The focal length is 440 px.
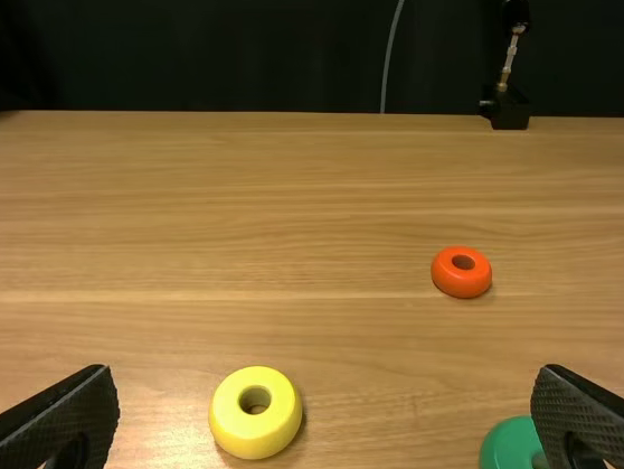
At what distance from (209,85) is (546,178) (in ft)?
1.576

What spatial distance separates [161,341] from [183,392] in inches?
1.68

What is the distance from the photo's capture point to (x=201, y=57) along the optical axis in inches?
25.24

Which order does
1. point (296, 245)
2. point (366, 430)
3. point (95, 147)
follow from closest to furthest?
point (366, 430) → point (296, 245) → point (95, 147)

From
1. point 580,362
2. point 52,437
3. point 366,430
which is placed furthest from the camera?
point 580,362

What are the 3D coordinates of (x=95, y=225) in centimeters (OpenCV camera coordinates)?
(-18.8, -0.8, 38.2)

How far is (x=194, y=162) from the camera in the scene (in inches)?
18.76

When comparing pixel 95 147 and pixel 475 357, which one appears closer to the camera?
pixel 475 357

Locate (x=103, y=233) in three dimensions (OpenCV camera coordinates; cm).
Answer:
(-17.7, -0.1, 37.3)

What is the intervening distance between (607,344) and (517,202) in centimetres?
17.5

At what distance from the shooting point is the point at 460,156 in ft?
1.638

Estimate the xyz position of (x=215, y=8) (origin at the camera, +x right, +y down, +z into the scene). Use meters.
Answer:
(-0.133, -0.310, 0.603)

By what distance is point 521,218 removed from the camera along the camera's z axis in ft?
1.310

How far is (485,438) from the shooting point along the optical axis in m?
0.219

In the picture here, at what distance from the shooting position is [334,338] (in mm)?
284

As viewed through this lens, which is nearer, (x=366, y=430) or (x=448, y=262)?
(x=366, y=430)

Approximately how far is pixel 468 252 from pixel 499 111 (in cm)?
31.1

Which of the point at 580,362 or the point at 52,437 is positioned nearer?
the point at 52,437

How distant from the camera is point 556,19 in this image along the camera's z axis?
2.051ft

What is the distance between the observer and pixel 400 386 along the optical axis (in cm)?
25.6

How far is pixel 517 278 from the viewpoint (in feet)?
1.098

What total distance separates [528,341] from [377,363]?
103 mm

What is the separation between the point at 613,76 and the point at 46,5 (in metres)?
0.833
